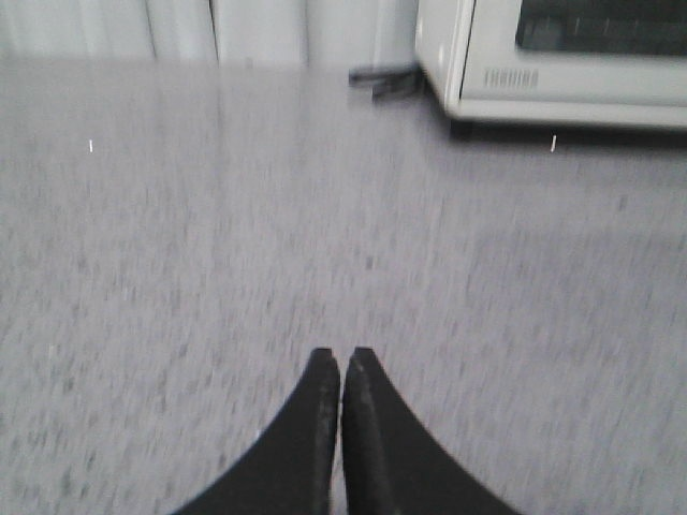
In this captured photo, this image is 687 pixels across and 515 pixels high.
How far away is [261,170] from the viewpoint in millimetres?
364

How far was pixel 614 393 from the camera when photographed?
0.200m

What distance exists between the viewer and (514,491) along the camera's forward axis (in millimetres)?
162

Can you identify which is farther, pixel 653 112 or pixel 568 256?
pixel 653 112

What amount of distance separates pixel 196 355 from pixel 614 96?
13.60 inches

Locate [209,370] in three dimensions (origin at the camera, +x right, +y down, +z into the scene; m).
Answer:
(-0.050, 0.050, 0.198)

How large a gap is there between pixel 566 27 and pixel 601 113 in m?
0.066

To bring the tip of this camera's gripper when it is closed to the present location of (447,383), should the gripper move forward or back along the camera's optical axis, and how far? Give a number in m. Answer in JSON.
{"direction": "forward", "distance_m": 0.084}

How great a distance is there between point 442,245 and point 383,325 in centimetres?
7.9

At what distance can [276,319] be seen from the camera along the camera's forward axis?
0.227 metres

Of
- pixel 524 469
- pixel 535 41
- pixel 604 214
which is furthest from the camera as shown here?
pixel 535 41

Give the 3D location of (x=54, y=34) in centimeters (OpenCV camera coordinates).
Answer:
(-31.6, -22.0, 58.3)

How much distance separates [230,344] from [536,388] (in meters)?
0.119

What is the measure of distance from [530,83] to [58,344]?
1.110 ft

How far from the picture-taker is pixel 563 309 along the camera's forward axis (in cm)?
24.4

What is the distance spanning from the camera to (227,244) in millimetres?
278

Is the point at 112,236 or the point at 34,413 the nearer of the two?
the point at 34,413

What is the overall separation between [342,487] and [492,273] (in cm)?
18.4

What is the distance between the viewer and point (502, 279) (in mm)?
263

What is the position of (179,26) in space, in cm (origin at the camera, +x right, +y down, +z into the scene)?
(-18.3, -23.3, 59.2)

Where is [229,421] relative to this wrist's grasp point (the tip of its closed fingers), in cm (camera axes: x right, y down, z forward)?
(-3.8, 2.9, 6.3)

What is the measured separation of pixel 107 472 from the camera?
0.161 meters

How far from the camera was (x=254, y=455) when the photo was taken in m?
0.073

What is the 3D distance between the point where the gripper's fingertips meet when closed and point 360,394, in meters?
0.026

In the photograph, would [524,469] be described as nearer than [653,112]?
Yes

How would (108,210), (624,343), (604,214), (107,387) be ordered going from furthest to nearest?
1. (604,214)
2. (108,210)
3. (624,343)
4. (107,387)

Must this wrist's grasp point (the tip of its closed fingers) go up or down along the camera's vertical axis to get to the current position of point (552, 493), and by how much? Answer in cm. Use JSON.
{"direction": "down", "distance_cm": 4.5}
